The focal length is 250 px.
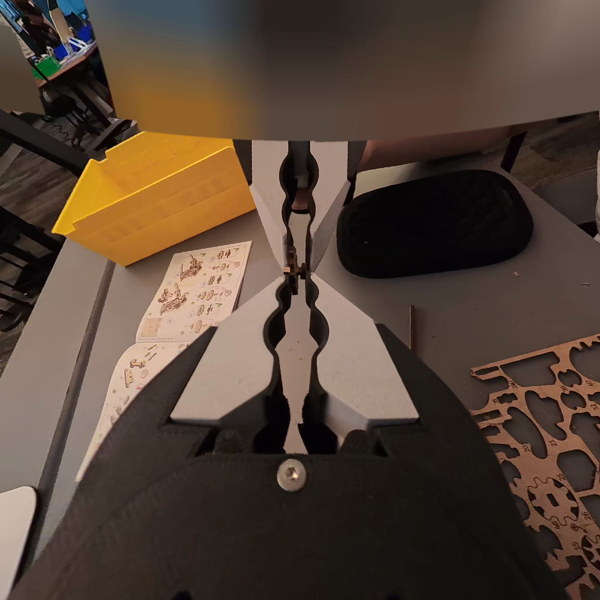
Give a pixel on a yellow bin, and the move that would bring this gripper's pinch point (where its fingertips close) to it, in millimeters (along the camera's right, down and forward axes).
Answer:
(156, 201), offset (-197, -121, 194)

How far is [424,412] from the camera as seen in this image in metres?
0.07

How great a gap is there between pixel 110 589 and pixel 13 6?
244.43 inches

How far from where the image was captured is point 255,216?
1.294 feet

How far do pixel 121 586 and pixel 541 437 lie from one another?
0.775 feet

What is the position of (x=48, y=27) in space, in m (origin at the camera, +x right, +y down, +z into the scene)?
(-2.936, -3.181, 2.944)

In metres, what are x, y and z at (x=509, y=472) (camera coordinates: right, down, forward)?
(0.139, 0.114, 0.166)

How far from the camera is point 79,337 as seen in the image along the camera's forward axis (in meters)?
0.38

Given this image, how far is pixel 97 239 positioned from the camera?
0.38 meters

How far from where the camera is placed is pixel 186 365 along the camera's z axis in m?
0.08

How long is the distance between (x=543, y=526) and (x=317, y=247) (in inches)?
8.46

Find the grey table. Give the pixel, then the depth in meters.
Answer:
(454, 308), 0.230 meters

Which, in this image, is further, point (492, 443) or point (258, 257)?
point (258, 257)

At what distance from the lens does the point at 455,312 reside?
229 mm

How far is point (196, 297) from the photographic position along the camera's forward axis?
0.34 metres

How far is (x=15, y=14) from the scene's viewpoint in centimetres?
338.4

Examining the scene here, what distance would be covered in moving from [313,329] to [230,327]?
0.114ft

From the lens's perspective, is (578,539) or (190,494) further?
(578,539)

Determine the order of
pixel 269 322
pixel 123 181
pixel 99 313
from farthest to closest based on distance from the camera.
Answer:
pixel 123 181, pixel 99 313, pixel 269 322

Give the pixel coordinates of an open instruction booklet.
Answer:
(201,292)
